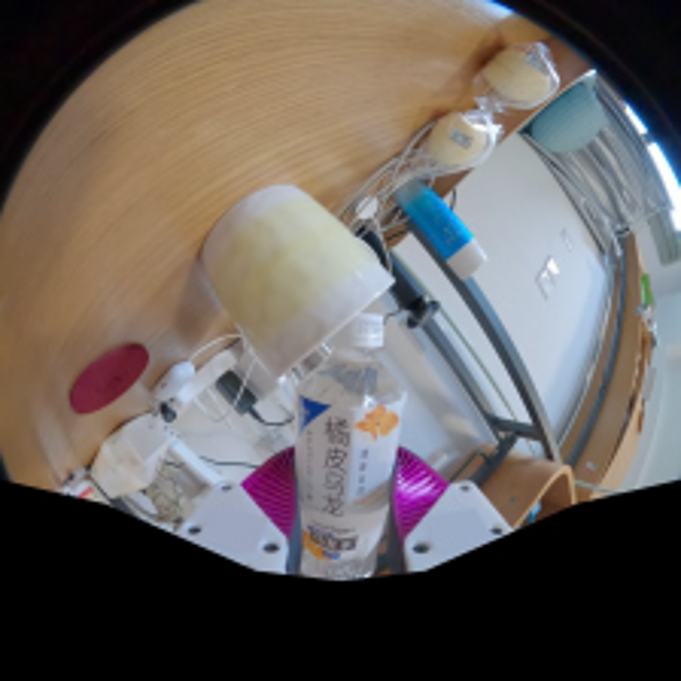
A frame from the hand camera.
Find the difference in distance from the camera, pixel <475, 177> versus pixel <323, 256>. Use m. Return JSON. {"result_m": 0.523}
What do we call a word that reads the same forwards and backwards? It is called a palindrome.
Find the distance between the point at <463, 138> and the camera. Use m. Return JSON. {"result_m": 0.138}
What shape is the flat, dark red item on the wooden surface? Round, like a disc
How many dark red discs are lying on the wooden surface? Just one
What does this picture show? A gripper with purple fingers holds a clear labelled bottle near a wooden table with a pale yellow and white cup-like object, a dark red disc and some cables.
